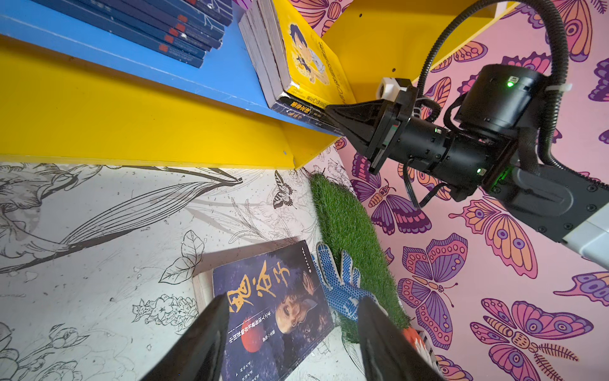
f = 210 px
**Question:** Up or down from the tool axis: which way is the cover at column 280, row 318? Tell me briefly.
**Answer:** Shift down.

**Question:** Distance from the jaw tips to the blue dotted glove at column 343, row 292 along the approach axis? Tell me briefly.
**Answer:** Something like 208 mm.

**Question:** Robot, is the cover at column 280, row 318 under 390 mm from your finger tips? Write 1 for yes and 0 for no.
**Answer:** 1

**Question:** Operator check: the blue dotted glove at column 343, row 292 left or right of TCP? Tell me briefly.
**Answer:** Right, judging by the image.

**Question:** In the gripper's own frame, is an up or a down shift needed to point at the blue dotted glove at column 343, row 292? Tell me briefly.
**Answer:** The gripper should go down.

